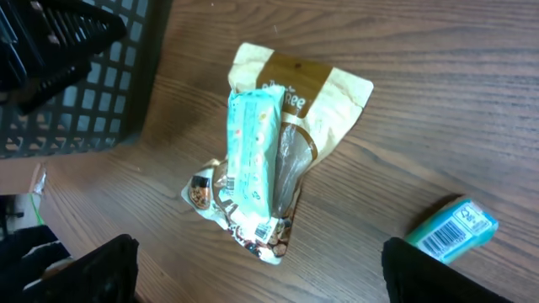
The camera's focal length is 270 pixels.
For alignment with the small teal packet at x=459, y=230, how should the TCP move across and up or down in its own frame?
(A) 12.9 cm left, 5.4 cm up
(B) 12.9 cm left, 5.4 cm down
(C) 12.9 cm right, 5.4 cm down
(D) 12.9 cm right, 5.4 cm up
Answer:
C
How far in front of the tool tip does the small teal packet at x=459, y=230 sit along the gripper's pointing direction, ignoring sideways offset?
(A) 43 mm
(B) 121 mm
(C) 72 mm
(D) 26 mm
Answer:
C
